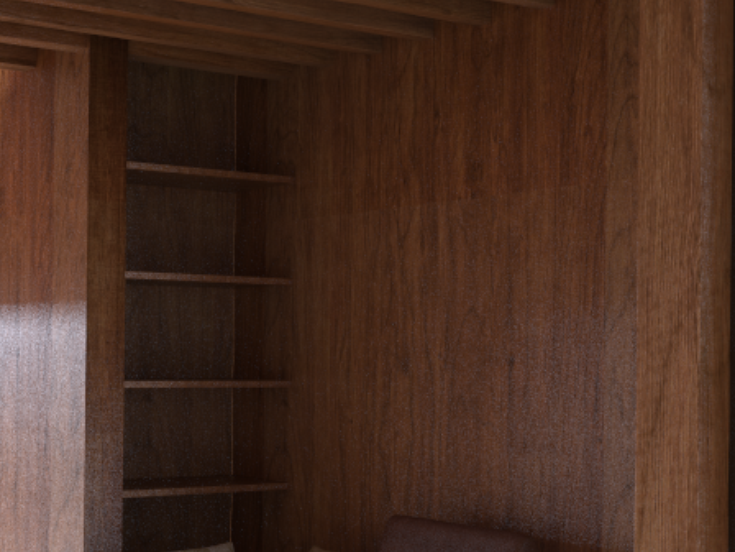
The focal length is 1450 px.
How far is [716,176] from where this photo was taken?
1.76 metres

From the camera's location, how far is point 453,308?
466 centimetres

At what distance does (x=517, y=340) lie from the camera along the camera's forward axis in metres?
4.42

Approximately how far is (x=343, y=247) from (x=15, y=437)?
1.42 metres

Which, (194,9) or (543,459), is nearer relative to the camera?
(543,459)

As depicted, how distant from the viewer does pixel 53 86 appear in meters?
5.17

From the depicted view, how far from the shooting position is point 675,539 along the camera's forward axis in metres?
1.75

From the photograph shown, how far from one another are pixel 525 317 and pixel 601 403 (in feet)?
1.31

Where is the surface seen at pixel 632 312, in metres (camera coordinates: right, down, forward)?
(0.73, 0.10, 4.05)

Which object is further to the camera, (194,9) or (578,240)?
(194,9)

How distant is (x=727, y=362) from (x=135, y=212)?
3964 millimetres

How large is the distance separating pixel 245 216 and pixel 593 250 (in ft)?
6.20

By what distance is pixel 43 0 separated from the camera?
430 cm

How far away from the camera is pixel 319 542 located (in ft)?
17.1

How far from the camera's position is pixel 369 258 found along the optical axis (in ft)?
16.5

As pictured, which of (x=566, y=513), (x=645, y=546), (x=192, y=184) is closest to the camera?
(x=645, y=546)

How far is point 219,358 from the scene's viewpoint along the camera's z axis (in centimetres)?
569

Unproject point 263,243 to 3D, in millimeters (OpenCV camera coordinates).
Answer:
(-401, -121, 5578)

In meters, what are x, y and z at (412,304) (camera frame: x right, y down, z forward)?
(0.15, 0.10, 4.83)

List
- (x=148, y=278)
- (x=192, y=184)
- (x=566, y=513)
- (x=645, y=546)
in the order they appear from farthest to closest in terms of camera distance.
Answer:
1. (x=192, y=184)
2. (x=148, y=278)
3. (x=566, y=513)
4. (x=645, y=546)

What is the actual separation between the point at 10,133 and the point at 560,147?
223 cm

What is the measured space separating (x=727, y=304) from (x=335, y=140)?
354 centimetres

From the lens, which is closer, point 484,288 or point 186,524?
point 484,288
